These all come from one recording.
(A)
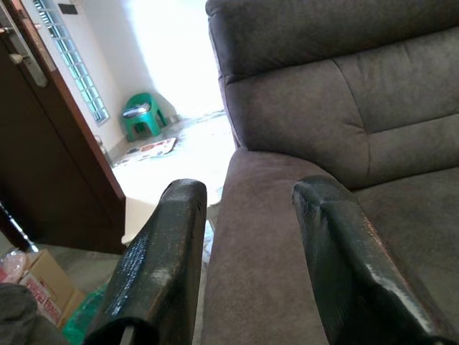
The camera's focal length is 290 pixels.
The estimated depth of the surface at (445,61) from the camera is 66.2 cm.
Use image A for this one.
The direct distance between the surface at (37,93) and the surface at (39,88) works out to 2.6 cm.
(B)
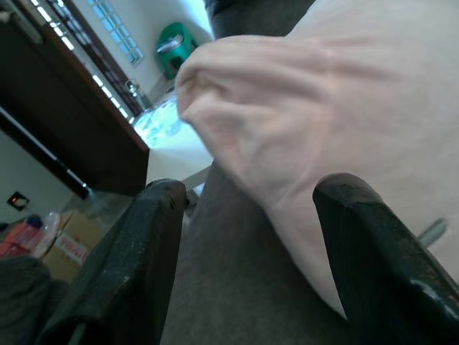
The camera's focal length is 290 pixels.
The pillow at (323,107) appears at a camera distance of 19.9 cm.
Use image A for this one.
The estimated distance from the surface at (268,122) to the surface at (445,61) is 42.3 cm.
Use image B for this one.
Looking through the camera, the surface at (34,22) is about 91.3 cm away.
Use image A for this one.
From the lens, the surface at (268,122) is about 70.3 cm away.
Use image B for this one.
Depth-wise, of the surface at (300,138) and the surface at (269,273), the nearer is the surface at (300,138).
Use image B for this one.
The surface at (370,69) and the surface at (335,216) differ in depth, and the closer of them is the surface at (335,216).
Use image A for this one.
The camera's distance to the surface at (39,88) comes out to 102.6 cm.
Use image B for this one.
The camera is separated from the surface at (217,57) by 21.4 cm.
